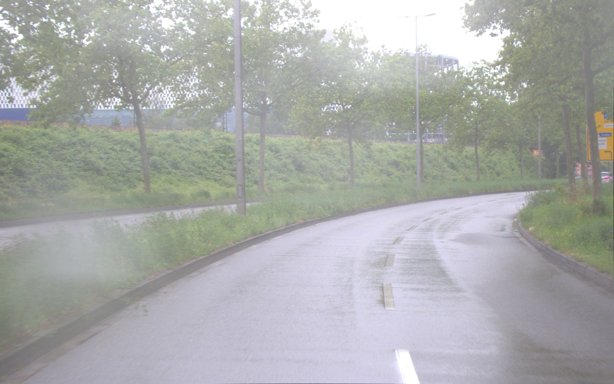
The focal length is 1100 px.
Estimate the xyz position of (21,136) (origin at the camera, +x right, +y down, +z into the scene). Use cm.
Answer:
(-1969, -355, 7616)

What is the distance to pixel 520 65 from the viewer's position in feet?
151

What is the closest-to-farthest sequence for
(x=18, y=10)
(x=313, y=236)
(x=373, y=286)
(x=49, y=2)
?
1. (x=373, y=286)
2. (x=313, y=236)
3. (x=18, y=10)
4. (x=49, y=2)

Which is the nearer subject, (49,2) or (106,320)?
(106,320)

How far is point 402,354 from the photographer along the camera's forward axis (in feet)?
31.4

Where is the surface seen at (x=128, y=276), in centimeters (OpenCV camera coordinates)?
(-193, 96, 1197)

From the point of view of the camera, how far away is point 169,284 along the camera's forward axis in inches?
569

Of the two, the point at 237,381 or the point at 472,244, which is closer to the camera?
the point at 237,381

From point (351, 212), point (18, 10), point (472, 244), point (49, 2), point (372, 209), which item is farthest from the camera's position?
point (372, 209)

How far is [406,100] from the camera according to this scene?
76972 mm

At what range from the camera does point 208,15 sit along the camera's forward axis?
47.0 meters

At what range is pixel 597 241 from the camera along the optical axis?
794 inches

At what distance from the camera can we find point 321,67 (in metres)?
61.8

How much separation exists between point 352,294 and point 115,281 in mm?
3161

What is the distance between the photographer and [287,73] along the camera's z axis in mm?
59432

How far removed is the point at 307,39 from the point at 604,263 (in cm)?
4495

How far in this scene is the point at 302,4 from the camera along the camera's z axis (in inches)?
2445

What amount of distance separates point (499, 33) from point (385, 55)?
5146cm

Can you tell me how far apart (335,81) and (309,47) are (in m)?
3.28

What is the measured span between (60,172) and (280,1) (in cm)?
2219

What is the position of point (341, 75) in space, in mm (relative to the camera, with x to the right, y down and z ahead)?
(2074, -6352, 61991)

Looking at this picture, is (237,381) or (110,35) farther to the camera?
(110,35)

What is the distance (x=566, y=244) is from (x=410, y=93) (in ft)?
176
